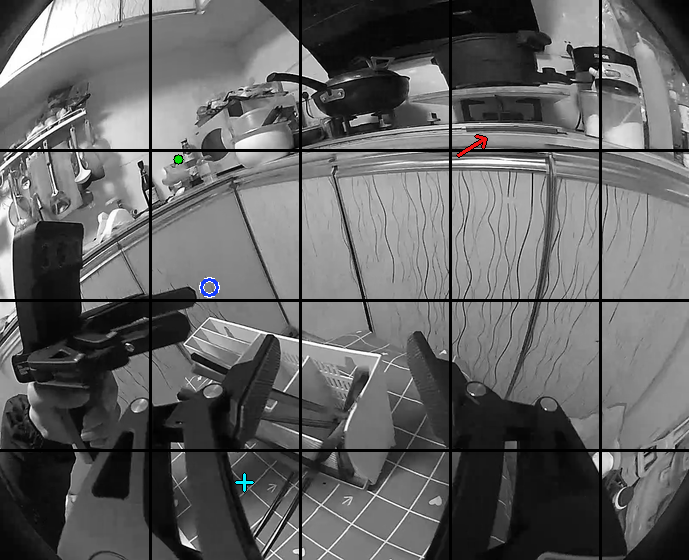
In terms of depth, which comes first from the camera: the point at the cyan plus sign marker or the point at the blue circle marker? point at the cyan plus sign marker
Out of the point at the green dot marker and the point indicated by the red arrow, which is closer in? point indicated by the red arrow
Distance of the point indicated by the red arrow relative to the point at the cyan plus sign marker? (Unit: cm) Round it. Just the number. 64
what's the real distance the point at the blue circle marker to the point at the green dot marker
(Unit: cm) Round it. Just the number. 79
